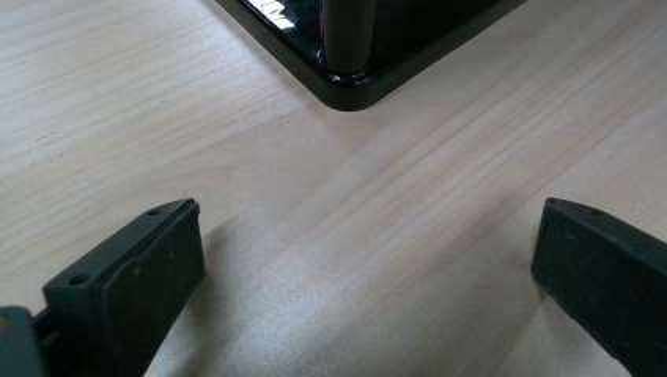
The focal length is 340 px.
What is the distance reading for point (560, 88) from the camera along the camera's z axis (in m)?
0.129

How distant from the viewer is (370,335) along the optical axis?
91 mm

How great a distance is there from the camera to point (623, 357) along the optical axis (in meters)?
0.065

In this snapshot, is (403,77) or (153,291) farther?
(403,77)

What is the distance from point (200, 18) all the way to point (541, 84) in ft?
0.462

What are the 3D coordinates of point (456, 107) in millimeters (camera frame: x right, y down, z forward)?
(45, -30, 124)

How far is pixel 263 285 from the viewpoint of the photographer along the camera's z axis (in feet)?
0.317

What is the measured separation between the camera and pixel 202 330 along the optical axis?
0.091m

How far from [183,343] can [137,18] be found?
0.133 m

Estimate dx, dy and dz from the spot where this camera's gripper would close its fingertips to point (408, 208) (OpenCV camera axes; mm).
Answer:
(14, -1, -7)

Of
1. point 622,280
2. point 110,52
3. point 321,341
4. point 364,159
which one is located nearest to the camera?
point 622,280

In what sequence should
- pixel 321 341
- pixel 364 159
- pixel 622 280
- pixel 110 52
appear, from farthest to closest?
pixel 110 52 → pixel 364 159 → pixel 321 341 → pixel 622 280

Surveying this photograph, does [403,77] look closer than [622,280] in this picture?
No

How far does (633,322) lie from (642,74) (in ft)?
0.386

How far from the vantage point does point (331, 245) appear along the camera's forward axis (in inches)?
4.00

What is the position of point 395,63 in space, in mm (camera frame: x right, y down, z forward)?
(21, -44, 118)

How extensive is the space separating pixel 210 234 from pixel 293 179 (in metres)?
0.031

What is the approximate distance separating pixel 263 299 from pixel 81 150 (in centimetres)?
8.2

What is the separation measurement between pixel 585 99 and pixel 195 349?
155 mm

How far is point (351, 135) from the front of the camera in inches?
4.67

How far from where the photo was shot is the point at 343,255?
100 mm

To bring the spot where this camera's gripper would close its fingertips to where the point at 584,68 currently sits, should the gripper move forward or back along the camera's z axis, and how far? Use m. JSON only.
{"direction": "forward", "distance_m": 0.020}

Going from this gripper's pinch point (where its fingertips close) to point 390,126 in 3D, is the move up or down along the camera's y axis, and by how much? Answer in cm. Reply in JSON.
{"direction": "up", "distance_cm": 2.9}

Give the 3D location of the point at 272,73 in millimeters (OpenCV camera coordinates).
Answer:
(-23, -44, 131)

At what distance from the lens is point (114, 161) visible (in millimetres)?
114

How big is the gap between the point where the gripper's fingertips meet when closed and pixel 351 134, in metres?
0.027
